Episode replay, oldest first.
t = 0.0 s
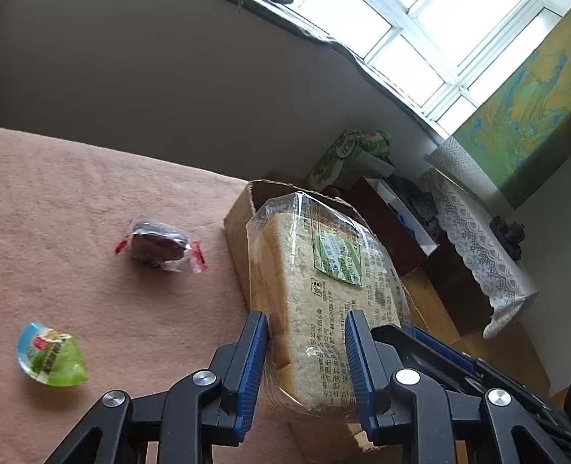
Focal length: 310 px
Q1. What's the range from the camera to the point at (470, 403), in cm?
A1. 6.4

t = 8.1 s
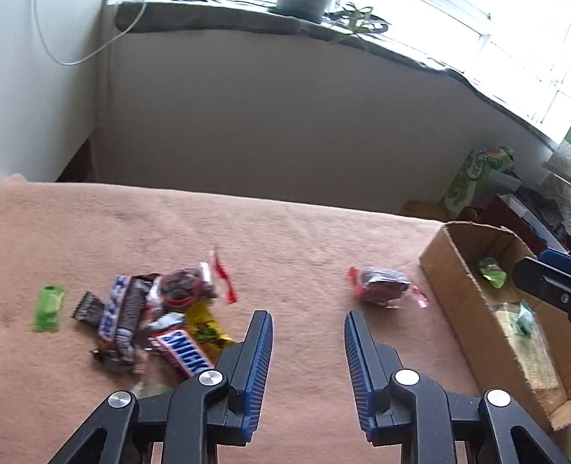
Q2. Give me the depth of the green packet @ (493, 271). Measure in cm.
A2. 33.5

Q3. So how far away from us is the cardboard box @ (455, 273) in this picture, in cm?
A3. 27.7

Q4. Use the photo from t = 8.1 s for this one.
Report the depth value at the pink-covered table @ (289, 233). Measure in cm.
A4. 33.3

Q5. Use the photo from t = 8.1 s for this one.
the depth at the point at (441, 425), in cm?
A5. 5.3

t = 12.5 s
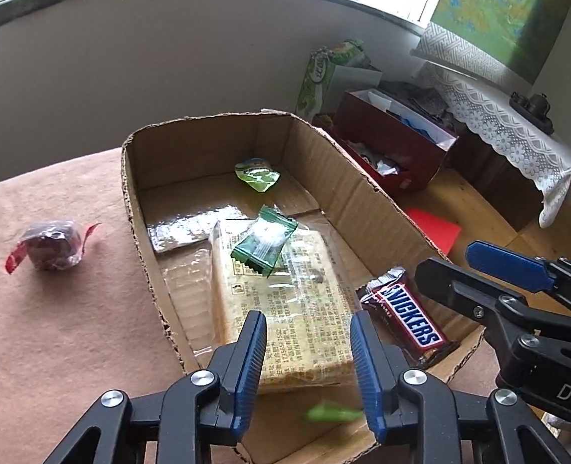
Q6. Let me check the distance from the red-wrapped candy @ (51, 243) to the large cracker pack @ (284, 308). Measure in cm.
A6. 16.7

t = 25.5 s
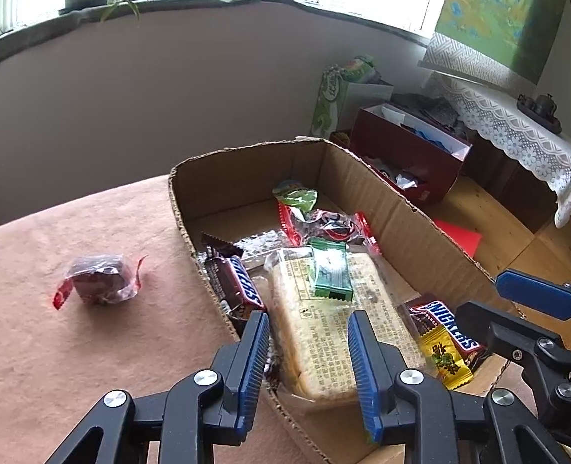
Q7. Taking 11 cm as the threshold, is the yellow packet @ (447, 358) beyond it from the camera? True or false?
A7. true

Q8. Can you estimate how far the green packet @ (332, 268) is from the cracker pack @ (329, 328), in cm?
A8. 4.0

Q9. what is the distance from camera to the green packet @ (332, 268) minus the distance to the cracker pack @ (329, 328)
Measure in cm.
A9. 2.6

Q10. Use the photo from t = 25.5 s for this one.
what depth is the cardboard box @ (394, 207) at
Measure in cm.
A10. 25.3

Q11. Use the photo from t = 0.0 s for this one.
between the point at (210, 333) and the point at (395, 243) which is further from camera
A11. point at (395, 243)

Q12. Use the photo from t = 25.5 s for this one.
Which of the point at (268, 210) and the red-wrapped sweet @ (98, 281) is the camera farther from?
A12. point at (268, 210)

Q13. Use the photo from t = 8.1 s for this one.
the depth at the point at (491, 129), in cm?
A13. 80.3

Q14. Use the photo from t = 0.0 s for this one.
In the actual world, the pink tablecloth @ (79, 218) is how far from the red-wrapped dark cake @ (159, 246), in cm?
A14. 8.4

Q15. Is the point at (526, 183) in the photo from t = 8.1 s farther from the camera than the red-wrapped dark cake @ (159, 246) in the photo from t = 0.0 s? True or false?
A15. true

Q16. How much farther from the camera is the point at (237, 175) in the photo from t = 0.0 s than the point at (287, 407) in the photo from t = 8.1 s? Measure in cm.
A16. 76.7

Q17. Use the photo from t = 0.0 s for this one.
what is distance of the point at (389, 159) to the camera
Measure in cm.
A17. 101.4

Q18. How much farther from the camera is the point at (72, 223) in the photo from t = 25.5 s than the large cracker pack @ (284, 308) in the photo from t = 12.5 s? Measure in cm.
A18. 9.6

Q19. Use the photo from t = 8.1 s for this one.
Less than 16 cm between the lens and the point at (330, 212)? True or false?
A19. false

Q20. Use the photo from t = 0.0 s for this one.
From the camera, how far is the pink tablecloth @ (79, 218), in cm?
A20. 22.4

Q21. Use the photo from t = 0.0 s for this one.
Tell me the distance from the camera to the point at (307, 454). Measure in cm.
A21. 18.8

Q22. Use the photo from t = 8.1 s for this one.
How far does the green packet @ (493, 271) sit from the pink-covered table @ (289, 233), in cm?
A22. 27.1

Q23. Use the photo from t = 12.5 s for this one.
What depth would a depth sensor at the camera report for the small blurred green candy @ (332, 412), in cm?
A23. 15.2

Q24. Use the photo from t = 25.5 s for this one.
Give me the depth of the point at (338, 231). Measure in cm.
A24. 24.3

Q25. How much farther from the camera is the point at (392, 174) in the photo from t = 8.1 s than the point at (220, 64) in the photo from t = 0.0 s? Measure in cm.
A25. 24.4

